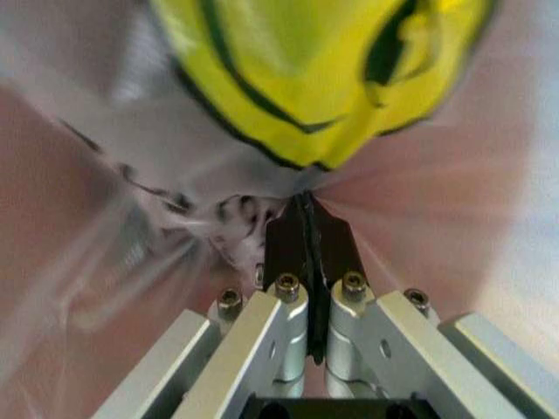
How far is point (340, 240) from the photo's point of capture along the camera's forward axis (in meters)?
0.110
